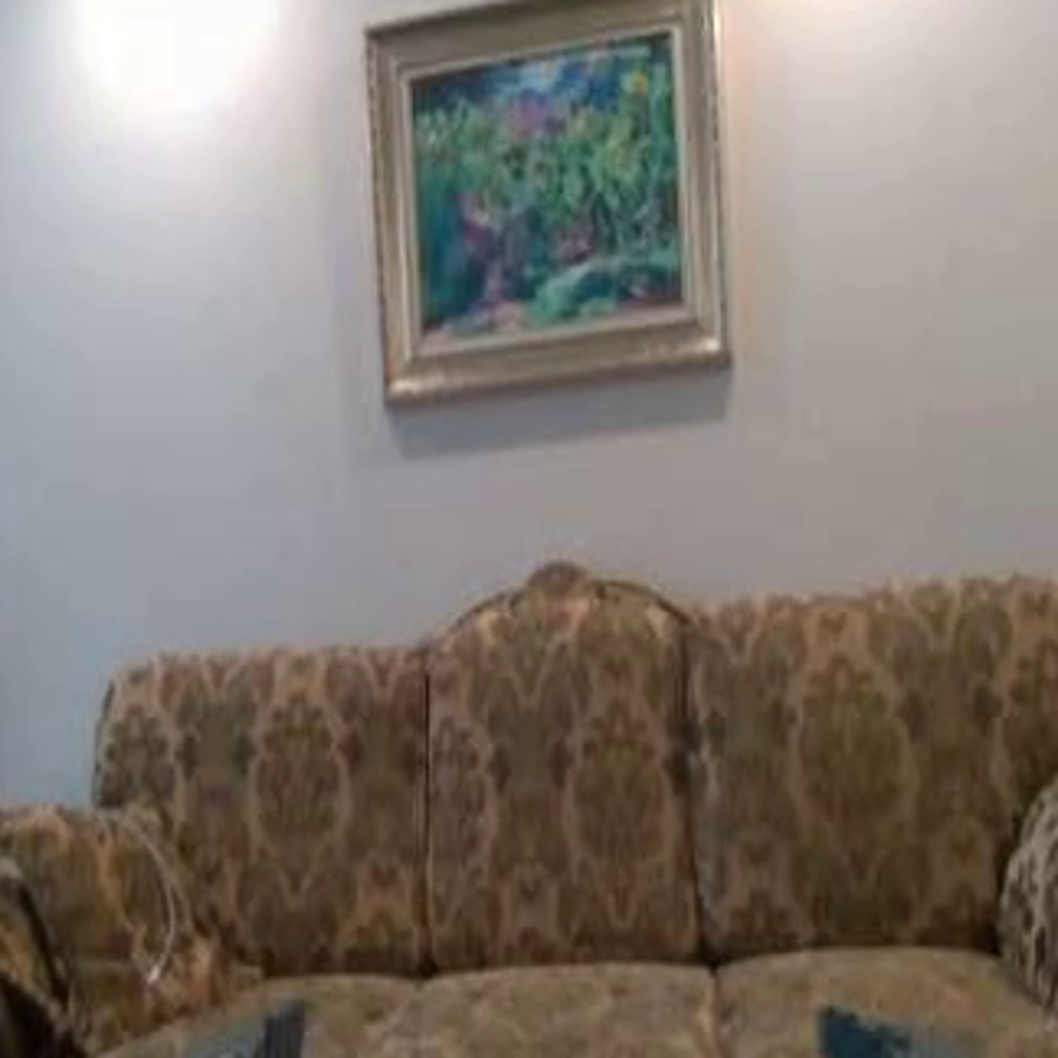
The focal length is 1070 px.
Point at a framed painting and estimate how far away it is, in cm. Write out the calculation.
Pixel: (542, 126)
Opposite edges: (375, 194), (718, 175)
Span in the image = √((718 - 375)² + (194 - 175)²) = 344 px
True span ≈ 76.7 cm
Depth = focal length · true span / span in the image = 1070 · 76.7 / 344 = 238.6 cm
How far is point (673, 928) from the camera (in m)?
2.014
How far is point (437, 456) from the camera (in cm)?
244.7
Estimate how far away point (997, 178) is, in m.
2.220
